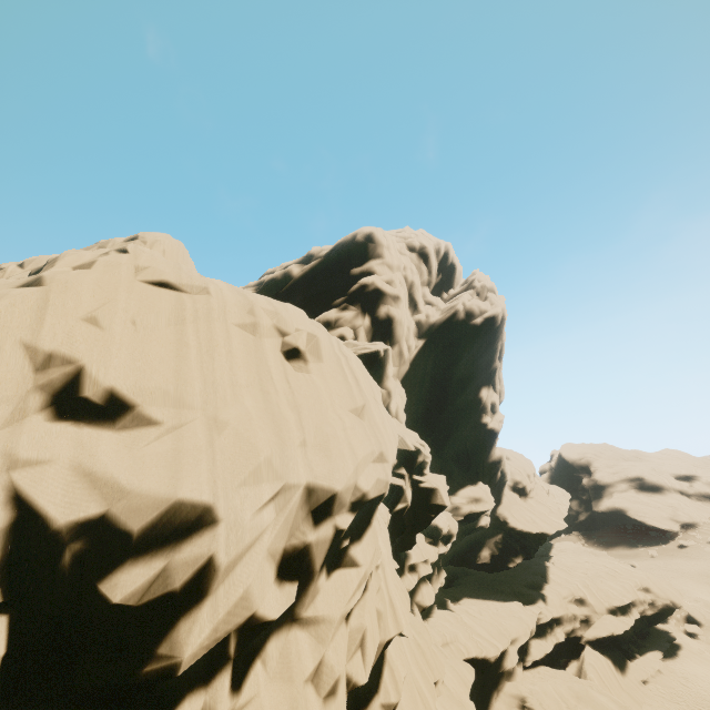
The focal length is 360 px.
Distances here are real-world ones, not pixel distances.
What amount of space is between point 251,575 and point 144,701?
2.13 m

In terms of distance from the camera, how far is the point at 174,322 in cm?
959

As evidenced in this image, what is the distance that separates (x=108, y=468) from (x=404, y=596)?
907 cm

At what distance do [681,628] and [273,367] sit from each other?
59.3 metres

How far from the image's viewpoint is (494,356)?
3988 cm

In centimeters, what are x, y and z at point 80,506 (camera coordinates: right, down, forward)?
(-461, 254, 596)

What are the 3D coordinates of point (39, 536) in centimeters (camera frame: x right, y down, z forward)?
(-505, 290, 568)

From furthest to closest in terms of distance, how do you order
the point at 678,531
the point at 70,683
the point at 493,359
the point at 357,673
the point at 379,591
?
the point at 678,531 > the point at 493,359 > the point at 379,591 > the point at 357,673 > the point at 70,683

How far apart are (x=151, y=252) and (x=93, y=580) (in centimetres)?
1025

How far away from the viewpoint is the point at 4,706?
4.92 metres

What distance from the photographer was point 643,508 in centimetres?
7325

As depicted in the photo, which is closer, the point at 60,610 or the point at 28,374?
the point at 60,610

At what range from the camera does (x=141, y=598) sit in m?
5.64

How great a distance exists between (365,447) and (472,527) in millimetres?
33677

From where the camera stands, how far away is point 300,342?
1195 cm

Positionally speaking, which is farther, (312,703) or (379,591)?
(379,591)

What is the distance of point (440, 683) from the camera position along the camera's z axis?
14.9 m

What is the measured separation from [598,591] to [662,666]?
6900 mm

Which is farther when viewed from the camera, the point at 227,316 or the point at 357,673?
the point at 227,316

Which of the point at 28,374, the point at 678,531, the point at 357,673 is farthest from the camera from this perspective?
the point at 678,531

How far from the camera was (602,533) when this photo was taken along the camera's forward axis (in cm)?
7781

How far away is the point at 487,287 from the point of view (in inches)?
1527

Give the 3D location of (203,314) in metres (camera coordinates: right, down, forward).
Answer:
(-4.41, -1.18, 10.34)
